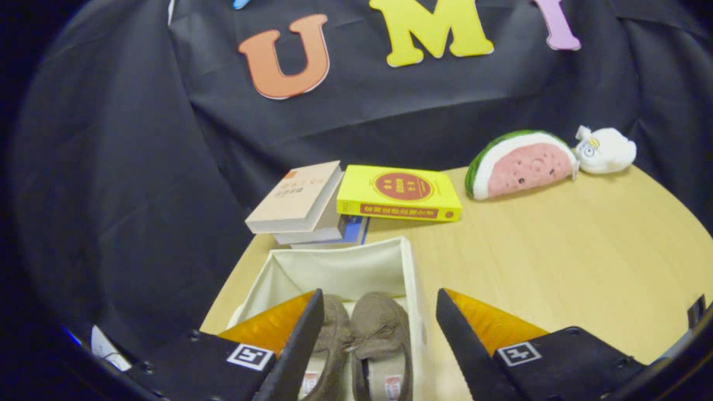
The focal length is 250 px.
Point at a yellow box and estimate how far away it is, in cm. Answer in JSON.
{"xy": [412, 194], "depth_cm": 53.4}
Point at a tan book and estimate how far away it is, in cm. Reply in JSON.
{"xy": [287, 212], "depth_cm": 49.7}
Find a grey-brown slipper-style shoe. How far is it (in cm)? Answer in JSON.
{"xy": [335, 342], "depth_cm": 25.1}
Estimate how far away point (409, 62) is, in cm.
69.8
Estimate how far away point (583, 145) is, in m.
0.541
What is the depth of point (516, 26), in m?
0.591
